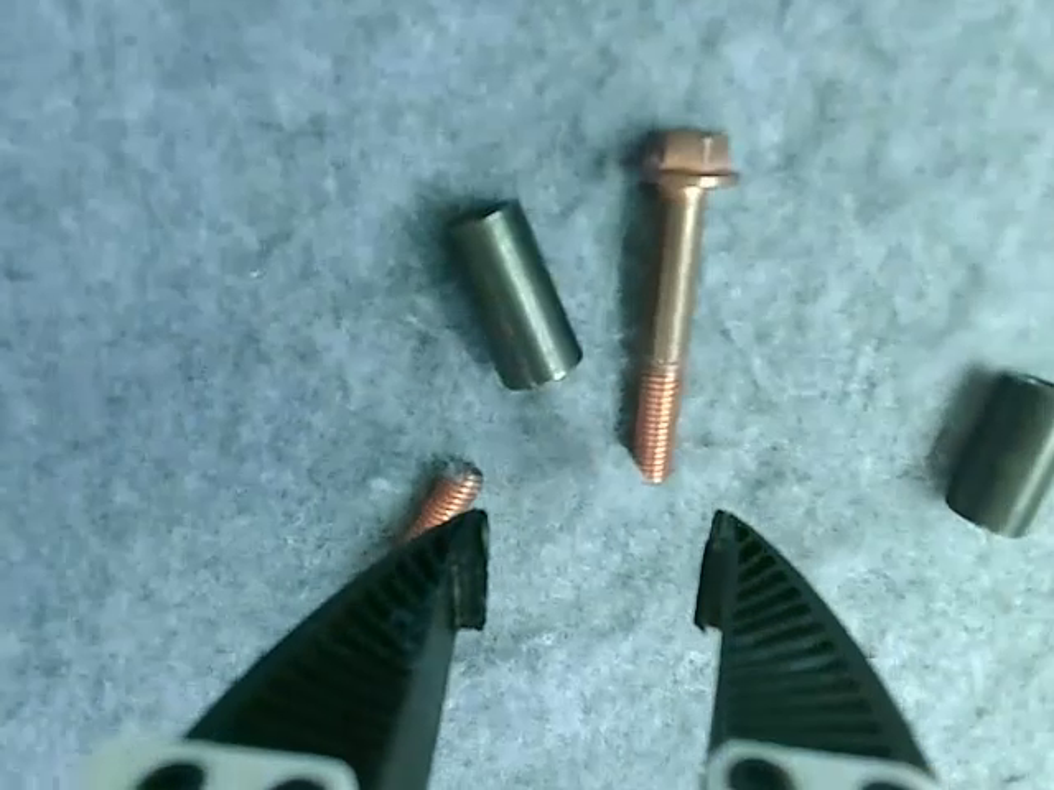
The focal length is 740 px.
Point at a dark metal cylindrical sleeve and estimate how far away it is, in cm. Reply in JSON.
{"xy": [536, 349], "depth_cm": 14.4}
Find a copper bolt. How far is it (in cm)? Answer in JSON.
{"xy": [685, 160], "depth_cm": 13.5}
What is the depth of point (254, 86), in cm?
13.7
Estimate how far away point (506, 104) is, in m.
0.142
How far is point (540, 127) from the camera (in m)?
0.144
